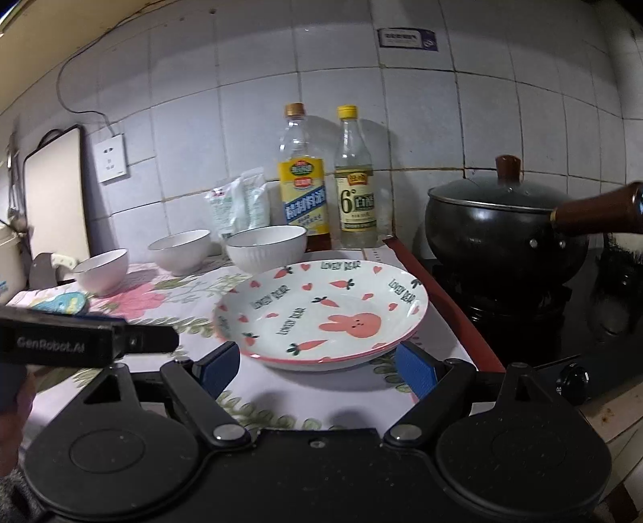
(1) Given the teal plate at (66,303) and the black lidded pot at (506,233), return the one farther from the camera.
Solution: the teal plate
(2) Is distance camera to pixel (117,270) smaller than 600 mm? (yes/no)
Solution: yes
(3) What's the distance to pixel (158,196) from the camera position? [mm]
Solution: 537 mm
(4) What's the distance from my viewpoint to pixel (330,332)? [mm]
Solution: 265 mm
